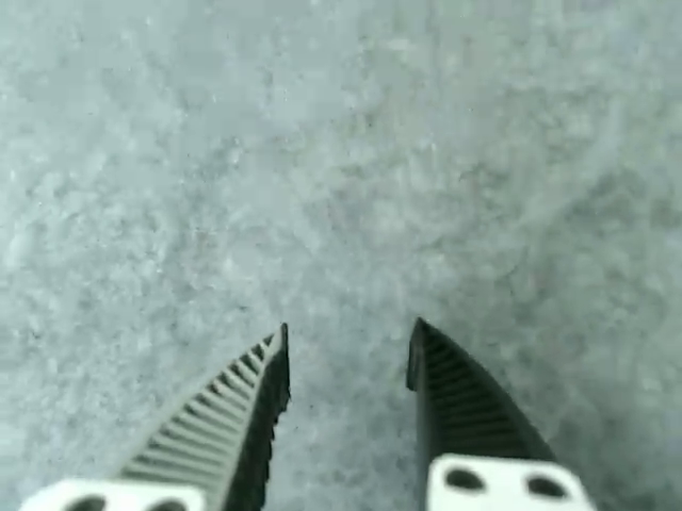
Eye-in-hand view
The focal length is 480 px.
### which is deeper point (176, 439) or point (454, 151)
point (454, 151)

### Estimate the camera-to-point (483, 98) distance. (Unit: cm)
about 17.4 cm

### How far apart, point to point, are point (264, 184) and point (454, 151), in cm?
about 7.0 cm

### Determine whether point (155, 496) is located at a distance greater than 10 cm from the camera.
no

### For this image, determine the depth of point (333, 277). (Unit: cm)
about 16.4 cm

